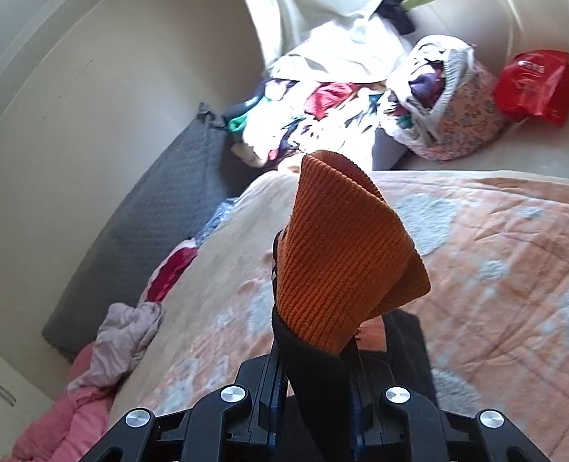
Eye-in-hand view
Prompt: What's the depth to the red plastic bag near (536, 82)?
Response: 77 cm, roughly.

Prompt: Judging from the image, how far is the red plastic bag near (536, 82) from the ribbed orange cuff near (347, 260)?
Response: 126 cm

Prompt: What is the distance between the surface at (258, 77) and the surface at (414, 343), measured point to point?
Response: It's about 234 cm.

Prompt: Checking: how far is the ribbed orange cuff near (347, 260) from my camera right now?
Response: I'd say 9 cm.

